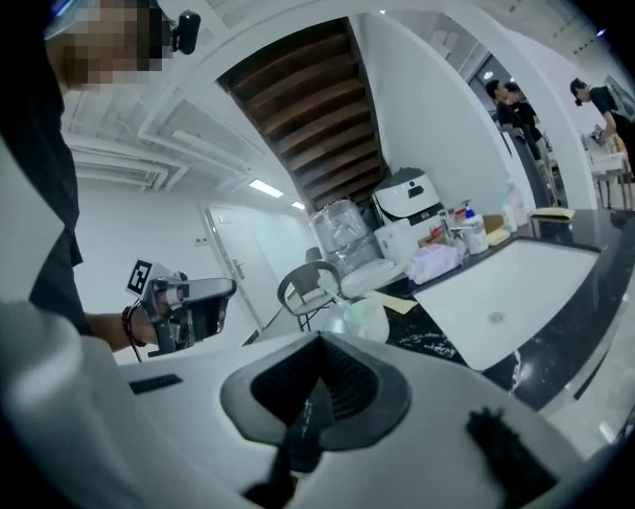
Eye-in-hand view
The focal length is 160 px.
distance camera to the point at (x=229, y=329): 5ft
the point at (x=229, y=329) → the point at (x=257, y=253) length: 5ft
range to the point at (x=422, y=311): 1ft
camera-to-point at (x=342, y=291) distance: 4ft
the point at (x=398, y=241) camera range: 3ft
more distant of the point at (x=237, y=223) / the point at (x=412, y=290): The point at (x=237, y=223)
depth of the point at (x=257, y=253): 9ft
